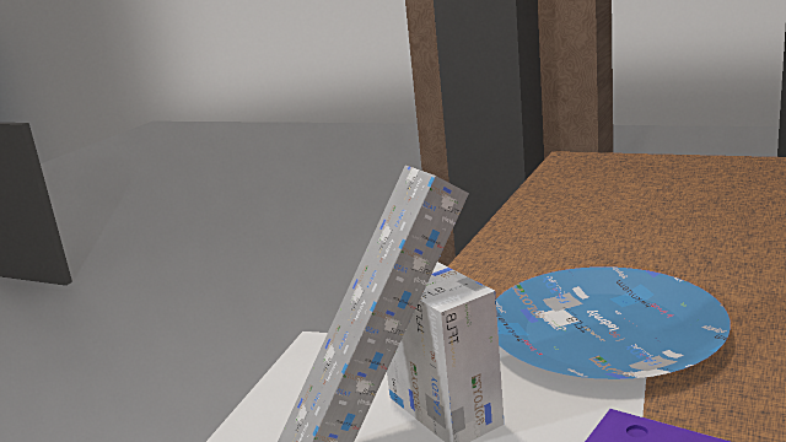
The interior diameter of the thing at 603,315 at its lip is 23 cm.
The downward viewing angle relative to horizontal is 21°.
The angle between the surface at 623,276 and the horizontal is 21°.
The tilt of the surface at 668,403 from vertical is 90°.
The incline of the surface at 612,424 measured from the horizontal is 0°.
